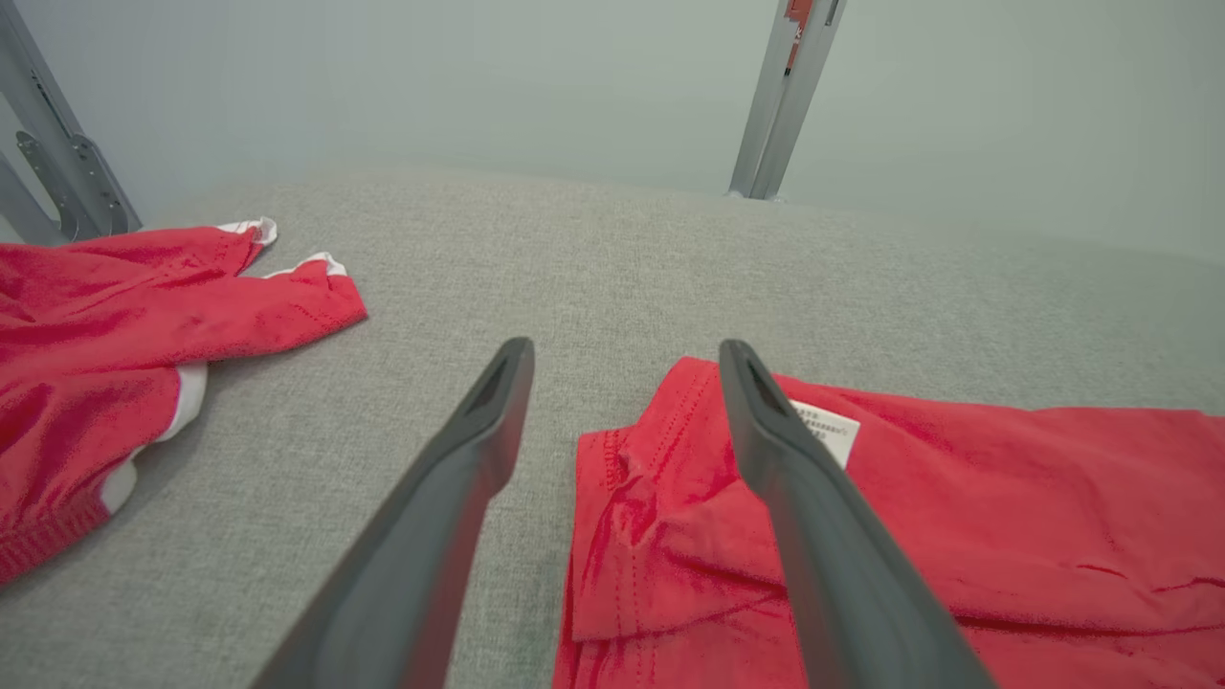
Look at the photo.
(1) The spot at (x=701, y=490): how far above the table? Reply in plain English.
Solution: It's 0.6 in up.
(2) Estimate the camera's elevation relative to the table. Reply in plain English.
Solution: The camera is at 6.5 in.
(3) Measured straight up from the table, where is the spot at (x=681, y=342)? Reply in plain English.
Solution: It's 0.0 in up.
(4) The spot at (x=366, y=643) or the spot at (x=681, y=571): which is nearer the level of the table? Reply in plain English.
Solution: It's the spot at (x=681, y=571).
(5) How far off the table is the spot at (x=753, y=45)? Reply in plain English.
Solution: It's 1.9 in up.
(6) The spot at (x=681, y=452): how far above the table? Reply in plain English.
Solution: It's 0.6 in up.
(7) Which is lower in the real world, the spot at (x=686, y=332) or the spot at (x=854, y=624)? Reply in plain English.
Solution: The spot at (x=686, y=332) is lower.
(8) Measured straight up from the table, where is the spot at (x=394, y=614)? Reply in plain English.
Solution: Its height is 4.0 in.
